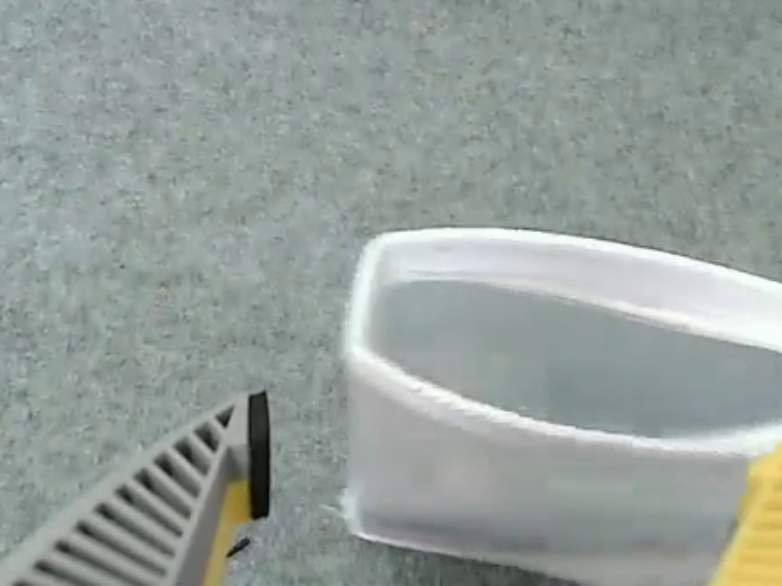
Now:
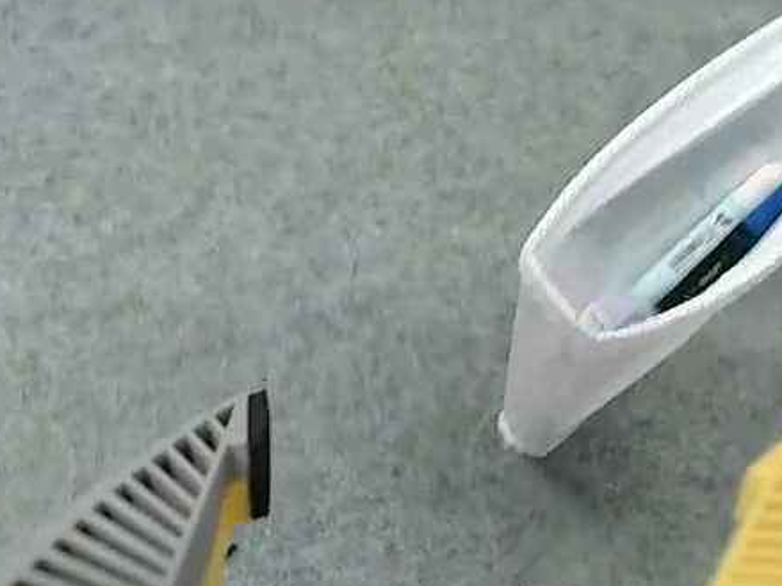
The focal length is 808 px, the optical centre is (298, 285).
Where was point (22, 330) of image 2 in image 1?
[78, 280]
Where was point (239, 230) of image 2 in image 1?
[309, 223]
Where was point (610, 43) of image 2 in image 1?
[717, 106]
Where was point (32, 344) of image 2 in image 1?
[86, 297]
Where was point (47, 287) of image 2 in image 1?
[110, 242]
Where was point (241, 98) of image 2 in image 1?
[335, 88]
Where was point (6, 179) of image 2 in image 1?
[89, 124]
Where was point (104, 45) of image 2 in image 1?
[209, 6]
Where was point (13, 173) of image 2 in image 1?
[97, 120]
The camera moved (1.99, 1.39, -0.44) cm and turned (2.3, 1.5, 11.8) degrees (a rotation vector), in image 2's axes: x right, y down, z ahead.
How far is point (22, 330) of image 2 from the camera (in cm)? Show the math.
Match in image 1: (78, 280)
Lens distortion: small
Corrected for the turn = (78, 280) rotated by (-2.3, -1.5, -11.8) degrees = (62, 360)
Parallax in x = 62 − 22 = 40 px
Pixels from centre = 62 − 298 = -236 px
Depth = (focal length × move right − pixels from centre × move ahead) / parallax = (808 × 1.99 − (-236) × (-0.44)) / 40 = (1607.92 − 103.84) / 40 = 1504.08 / 40 = 37.6 cm
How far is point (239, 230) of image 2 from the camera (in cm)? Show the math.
Match in image 1: (309, 223)
Lens distortion: small
Corrected for the turn = (309, 223) rotated by (-2.3, -1.5, -11.8) degrees = (278, 257)
Parallax in x = 278 − 239 = 39 px
Pixels from centre = 278 − 298 = -20 px
Depth = (focal length × move right − pixels from centre × move ahead) / parallax = (808 × 1.99 − (-20) × (-0.44)) / 39 = (1607.92 − 8.8) / 39 = 1599.12 / 39 = 41.0 cm
